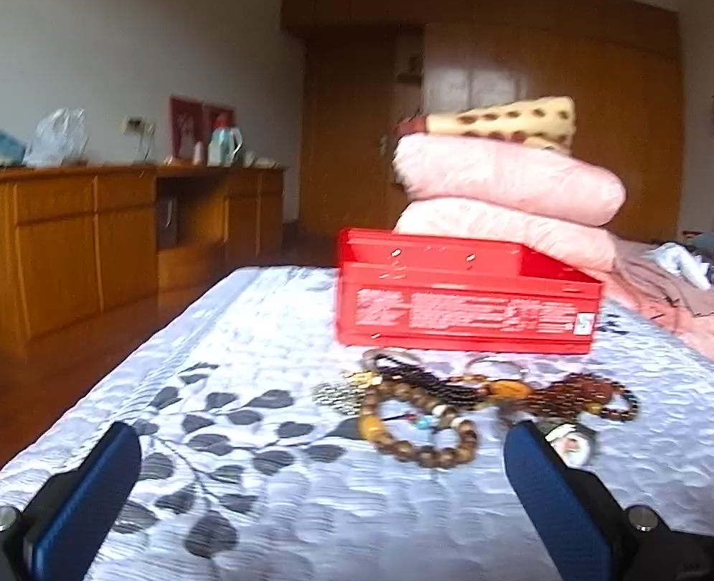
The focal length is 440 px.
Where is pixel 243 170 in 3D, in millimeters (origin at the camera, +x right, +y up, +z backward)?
(-694, 748, -2609)

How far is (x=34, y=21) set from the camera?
134.7 centimetres

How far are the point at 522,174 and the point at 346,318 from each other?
3.045 ft

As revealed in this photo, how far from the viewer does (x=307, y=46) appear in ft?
13.57

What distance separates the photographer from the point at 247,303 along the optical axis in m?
0.46

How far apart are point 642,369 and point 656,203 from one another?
144.56 inches

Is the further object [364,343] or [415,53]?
[415,53]

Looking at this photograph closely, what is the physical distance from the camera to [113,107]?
2.00 metres

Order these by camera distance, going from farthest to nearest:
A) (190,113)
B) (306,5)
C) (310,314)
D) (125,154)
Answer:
(306,5) > (190,113) > (125,154) > (310,314)

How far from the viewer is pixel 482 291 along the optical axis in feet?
1.18

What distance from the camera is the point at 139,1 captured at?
1970 millimetres

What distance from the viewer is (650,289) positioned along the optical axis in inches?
37.08

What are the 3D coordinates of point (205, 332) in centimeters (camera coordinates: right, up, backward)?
(-13.2, -3.7, -37.0)

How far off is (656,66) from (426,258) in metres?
3.87

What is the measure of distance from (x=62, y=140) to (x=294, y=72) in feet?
10.34

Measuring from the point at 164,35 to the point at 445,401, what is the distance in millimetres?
2889

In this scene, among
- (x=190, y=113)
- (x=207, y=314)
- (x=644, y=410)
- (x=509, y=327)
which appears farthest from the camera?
(x=190, y=113)

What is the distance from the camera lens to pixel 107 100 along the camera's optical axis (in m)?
1.95

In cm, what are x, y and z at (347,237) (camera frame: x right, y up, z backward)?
(-1.2, 6.8, -56.7)

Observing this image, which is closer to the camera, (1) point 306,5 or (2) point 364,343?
(2) point 364,343

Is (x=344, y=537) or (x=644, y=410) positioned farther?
(x=644, y=410)

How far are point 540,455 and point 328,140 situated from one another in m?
4.48

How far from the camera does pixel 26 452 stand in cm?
17.1
